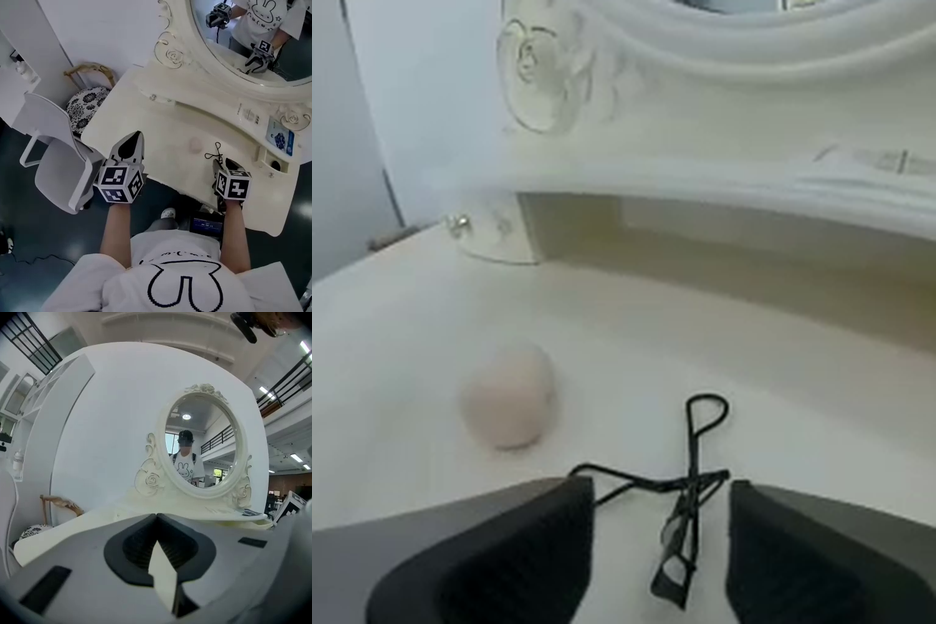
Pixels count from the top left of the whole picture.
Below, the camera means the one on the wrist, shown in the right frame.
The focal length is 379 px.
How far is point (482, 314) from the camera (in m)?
0.275
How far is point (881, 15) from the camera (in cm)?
17.7
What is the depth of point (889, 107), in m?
0.210
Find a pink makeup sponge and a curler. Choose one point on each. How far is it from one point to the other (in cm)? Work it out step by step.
Pink makeup sponge: pixel (507, 392), depth ≈ 15.8 cm
Curler: pixel (674, 531), depth ≈ 12.4 cm
Gap across the image ≈ 8.4 cm
Depth gap = 15.8 - 12.4 = 3.4 cm
Straight-line distance = √(gap across the image² + depth gap²) = √(8.4² + 3.4²) = 9.1 cm
